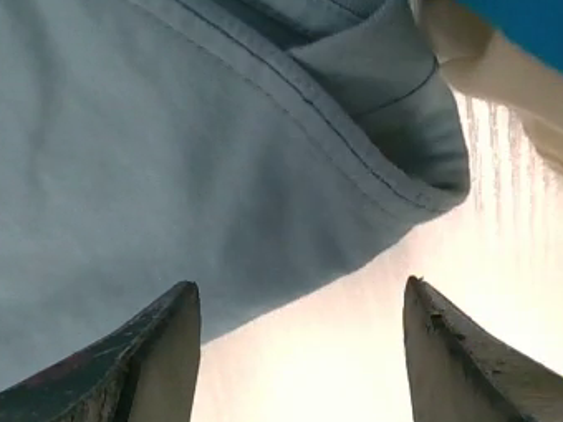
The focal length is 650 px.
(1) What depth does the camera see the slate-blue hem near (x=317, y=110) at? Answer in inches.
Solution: Roughly 5.7in from the viewpoint.
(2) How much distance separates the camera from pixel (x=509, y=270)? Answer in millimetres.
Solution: 171mm.
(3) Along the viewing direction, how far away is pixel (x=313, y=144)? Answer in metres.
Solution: Depth: 0.151m.
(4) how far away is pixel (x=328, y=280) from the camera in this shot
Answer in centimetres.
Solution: I'd estimate 16.9cm.
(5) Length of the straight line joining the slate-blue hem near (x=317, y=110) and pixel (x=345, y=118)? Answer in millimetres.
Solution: Close to 7mm.
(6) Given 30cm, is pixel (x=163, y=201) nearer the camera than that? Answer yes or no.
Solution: yes
